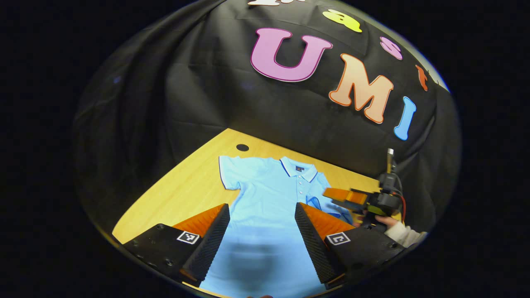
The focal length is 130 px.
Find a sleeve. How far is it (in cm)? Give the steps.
Pixel: (240, 169)
Edges: (220, 173), (258, 173)
Size in the image = 258 - 220 = 38 px
Actual size: about 12.1 cm
Distance = focal length * actual size / size in the image = 130 * 12.1 / 38 = 41.4 cm
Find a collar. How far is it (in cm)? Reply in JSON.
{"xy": [290, 164], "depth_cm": 50.0}
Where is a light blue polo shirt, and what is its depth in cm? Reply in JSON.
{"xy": [290, 181], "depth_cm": 42.5}
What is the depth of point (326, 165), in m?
0.580
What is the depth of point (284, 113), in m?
0.535
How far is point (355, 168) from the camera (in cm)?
60.5
